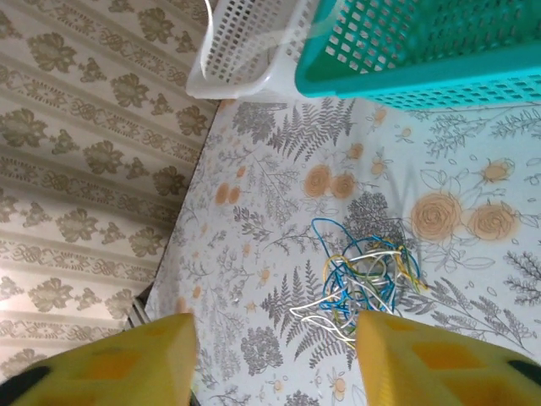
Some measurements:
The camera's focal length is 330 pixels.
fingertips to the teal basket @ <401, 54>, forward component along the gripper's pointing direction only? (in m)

0.284 metres

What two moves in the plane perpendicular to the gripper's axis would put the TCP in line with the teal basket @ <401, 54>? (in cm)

12.7 centimetres right and 6.8 centimetres up

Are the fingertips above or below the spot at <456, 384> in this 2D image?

above

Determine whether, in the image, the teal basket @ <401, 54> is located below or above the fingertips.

above

